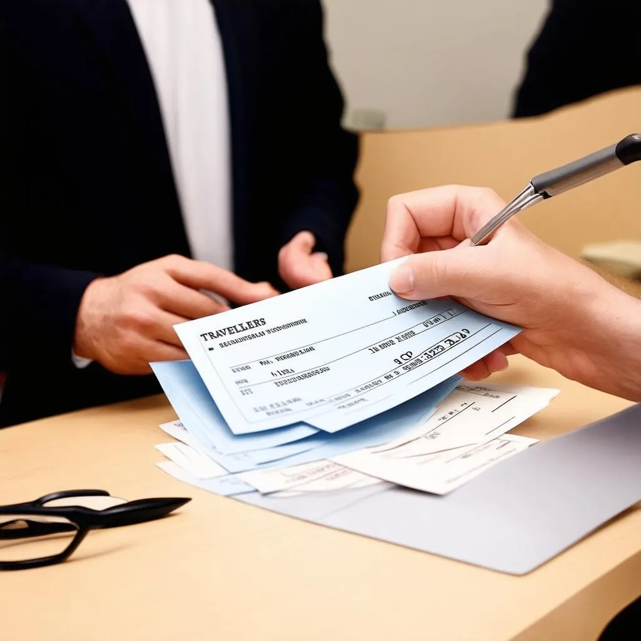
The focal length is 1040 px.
**Question:** Depth reading at point (x=174, y=507), in centimetres? Tell me briefly.
**Answer:** Point (x=174, y=507) has a depth from the camera of 41.6cm.

**Question:** How far away does the paper document at (x=334, y=351) sit from the point where this was shot, in centimetres? Use a full sentence.
**Answer:** The picture puts the paper document at (x=334, y=351) at a depth of 48.6cm.

**Question:** Give me the range from the camera to point (x=290, y=486). In centimetres, please. Use a full sentence.
**Answer:** Relative to the camera, point (x=290, y=486) sits at a depth of 43.2cm.

**Question:** Tell me the distance from the viewpoint to point (x=88, y=53). In centimetres, please. Tell me briefly.
**Answer:** Measured from the camera, point (x=88, y=53) is 72.6cm away.

**Question:** Let me know the depth of point (x=270, y=344). In centimetres, please. Tell me briefly.
**Answer:** Point (x=270, y=344) sits 47.9cm from the camera.

